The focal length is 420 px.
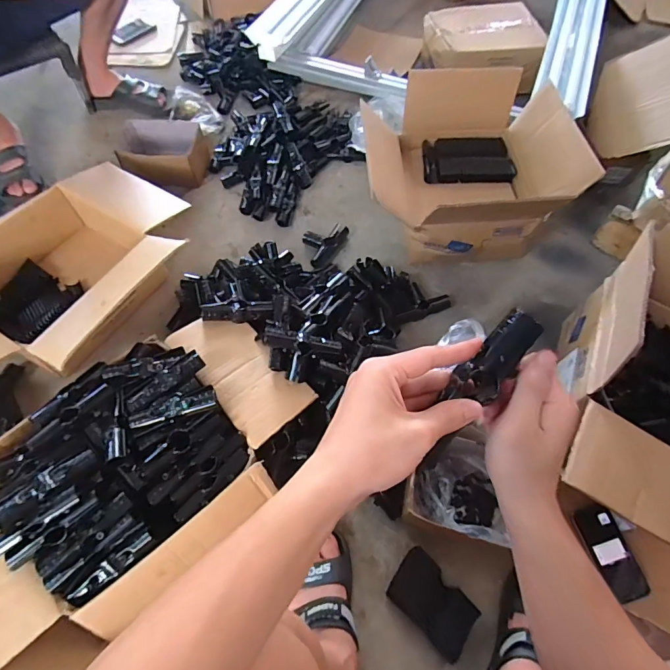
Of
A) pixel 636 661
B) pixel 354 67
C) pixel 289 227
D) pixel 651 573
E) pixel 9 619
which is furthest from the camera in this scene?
pixel 354 67

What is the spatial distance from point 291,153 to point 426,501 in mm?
936

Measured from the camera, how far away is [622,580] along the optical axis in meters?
0.700

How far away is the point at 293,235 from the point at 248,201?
0.492 feet

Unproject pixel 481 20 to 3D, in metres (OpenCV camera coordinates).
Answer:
(0.487, -1.047, 1.397)

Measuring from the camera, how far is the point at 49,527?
0.558m

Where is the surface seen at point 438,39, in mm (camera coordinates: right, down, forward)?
(334, -952, 1352)

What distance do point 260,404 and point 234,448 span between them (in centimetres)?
8.3

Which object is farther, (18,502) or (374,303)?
(374,303)

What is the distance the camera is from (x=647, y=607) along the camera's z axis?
68.8cm

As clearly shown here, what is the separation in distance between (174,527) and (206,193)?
0.858m

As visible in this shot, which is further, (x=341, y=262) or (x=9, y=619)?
(x=341, y=262)

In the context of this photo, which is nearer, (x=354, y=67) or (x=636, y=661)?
(x=636, y=661)

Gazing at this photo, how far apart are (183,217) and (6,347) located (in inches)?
20.44

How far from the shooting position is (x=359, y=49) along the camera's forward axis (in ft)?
5.638

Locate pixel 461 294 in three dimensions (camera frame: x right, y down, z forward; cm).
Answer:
(29.6, -9.5, 98.3)

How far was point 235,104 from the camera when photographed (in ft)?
4.327

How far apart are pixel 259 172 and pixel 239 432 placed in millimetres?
747

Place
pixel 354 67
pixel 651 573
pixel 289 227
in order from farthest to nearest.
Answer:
1. pixel 354 67
2. pixel 289 227
3. pixel 651 573

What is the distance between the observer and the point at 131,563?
0.581 meters

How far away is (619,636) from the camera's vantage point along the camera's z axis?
31.6 cm

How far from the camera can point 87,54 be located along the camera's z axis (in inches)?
46.81

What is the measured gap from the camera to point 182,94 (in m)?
1.314
